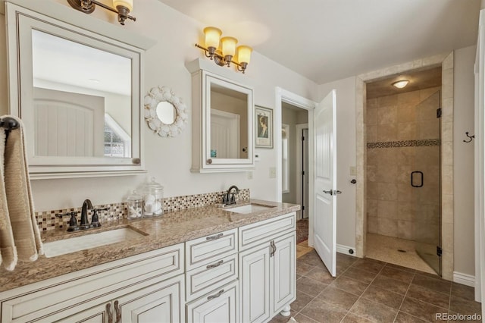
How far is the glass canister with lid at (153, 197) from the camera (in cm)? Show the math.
Opposite edges: (153, 178), (153, 216)
True size ~ 25.7 cm
Apparent size = 216 - 178 = 38 px
Focal length ~ 230 px
Distance = focal length * true size / apparent size = 230 * 25.7 / 38 = 155.6 cm
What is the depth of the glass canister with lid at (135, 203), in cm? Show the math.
Opposite edges: (134, 190), (134, 218)
True size ~ 18.2 cm
Apparent size = 218 - 190 = 28 px
Distance = focal length * true size / apparent size = 230 * 18.2 / 28 = 149.5 cm
